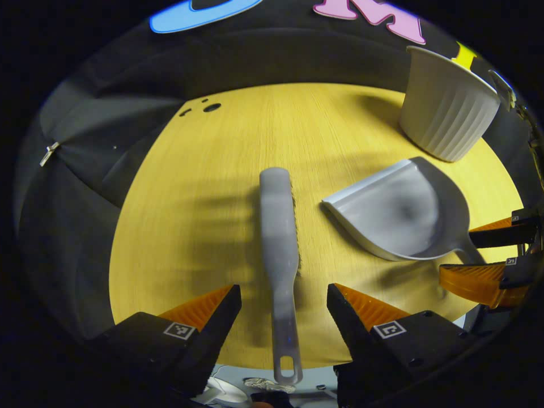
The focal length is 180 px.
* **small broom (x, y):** (279,238)
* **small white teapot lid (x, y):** Not in this picture.
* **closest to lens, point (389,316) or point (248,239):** point (389,316)
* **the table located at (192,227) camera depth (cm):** 23.1
